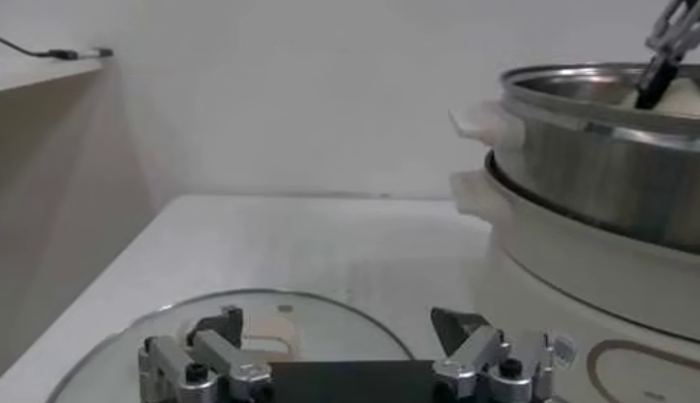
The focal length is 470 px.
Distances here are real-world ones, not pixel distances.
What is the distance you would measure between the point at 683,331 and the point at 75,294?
0.877 m

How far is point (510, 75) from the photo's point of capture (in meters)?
0.421

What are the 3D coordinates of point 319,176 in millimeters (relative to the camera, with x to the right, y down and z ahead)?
(-49, -38, 727)

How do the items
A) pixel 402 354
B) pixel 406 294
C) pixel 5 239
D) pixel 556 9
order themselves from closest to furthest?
pixel 402 354, pixel 406 294, pixel 556 9, pixel 5 239

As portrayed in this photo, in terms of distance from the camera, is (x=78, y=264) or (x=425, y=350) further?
(x=78, y=264)

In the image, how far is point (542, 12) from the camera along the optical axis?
2.079 ft

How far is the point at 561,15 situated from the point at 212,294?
0.557 meters

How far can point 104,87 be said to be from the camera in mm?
681

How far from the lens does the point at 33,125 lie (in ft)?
2.309

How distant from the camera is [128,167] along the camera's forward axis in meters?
0.728

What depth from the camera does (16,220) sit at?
766 millimetres

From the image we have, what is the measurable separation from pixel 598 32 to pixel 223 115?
52.3 cm

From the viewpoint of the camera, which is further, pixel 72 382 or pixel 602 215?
pixel 72 382

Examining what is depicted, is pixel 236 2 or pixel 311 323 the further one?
pixel 236 2

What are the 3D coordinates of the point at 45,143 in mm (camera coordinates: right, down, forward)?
(-485, -93, 714)

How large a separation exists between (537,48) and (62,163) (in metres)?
0.731

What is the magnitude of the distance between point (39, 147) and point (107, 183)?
0.390ft

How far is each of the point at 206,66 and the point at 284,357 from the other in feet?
1.607

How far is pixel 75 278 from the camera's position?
0.806 metres

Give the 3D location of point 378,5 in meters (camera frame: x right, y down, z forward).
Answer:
(0.036, -0.261, 0.635)

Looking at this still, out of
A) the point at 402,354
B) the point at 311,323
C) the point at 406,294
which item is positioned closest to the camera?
the point at 402,354

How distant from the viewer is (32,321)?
84.4 cm

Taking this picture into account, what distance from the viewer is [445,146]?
705 mm
